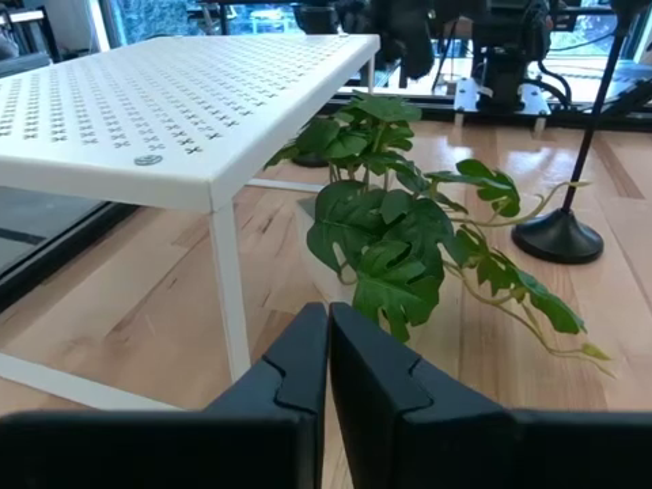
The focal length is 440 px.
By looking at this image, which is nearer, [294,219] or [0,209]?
[294,219]

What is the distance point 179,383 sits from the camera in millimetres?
269

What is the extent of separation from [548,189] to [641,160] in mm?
166

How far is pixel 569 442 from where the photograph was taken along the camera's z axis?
3.7 cm

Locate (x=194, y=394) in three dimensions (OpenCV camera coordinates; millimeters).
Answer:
(-81, 92, 263)

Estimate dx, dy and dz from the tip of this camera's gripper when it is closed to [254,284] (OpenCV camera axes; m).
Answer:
(-0.060, 0.013, 0.248)

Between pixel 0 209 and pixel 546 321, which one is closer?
pixel 546 321

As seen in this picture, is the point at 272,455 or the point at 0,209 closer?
the point at 272,455

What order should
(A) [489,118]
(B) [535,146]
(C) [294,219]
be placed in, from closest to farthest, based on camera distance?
(C) [294,219] < (B) [535,146] < (A) [489,118]

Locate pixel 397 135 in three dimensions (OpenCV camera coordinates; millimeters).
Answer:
(49, -76, 313)

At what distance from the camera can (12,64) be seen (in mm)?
3611

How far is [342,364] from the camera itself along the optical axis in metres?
0.087

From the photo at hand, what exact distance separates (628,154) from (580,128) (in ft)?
0.334

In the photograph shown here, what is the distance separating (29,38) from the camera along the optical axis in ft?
13.383

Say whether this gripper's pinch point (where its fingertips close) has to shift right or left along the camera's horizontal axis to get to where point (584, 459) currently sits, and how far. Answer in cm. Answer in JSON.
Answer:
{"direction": "right", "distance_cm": 2.1}

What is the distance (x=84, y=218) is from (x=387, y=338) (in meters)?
0.419

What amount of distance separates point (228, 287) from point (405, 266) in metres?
0.100

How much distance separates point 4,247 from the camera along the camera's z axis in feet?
7.125

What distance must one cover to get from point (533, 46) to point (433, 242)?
0.531 m

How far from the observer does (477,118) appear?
0.706 meters

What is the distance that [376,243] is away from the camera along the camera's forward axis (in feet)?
0.762

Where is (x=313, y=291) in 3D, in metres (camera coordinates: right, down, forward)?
(-0.011, 0.037, 0.351)

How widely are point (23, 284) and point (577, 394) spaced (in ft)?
1.346

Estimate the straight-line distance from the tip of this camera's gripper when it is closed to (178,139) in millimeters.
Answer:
107

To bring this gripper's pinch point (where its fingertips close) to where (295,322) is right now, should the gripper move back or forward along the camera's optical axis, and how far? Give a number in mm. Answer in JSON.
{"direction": "back", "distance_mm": 18}

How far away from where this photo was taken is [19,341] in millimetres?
297

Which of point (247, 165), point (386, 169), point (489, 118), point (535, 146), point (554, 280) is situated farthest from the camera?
point (489, 118)
